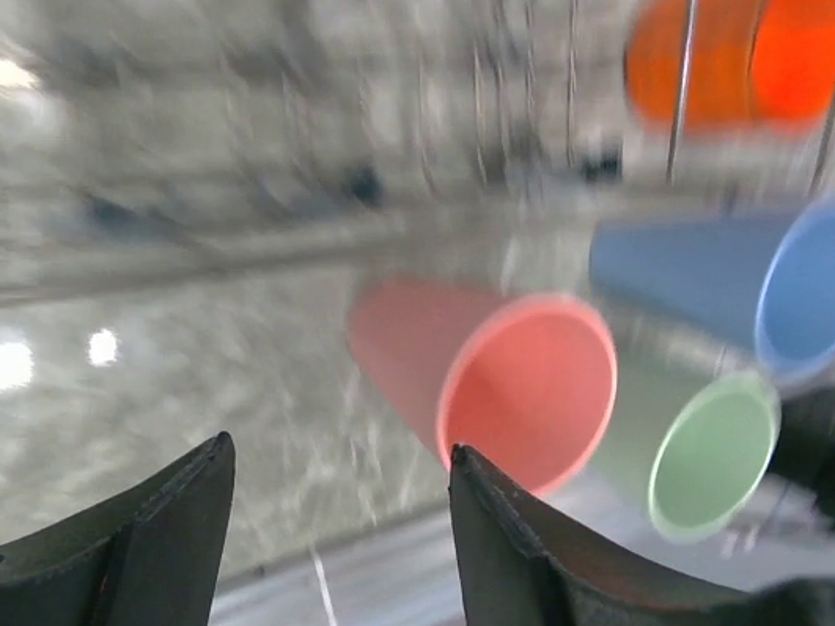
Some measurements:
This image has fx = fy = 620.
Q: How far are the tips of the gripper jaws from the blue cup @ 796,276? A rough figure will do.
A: I'd put it at 32 cm.
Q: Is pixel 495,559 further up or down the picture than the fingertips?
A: In the picture, pixel 495,559 appears further down.
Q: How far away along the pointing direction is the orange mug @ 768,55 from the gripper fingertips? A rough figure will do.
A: Approximately 23 cm.
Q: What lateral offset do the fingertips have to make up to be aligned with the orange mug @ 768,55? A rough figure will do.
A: 20 cm right, more or less.
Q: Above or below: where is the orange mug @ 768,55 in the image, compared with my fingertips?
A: In the image, the orange mug @ 768,55 is above the fingertips.
